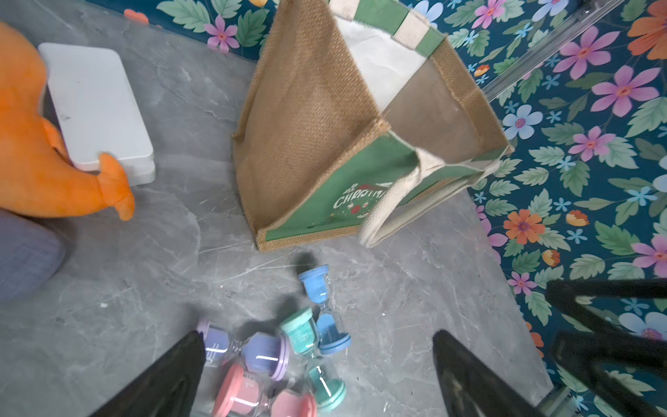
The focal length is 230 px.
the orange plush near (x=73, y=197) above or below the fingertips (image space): above
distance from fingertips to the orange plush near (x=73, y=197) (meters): 0.26
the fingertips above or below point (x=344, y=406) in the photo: above
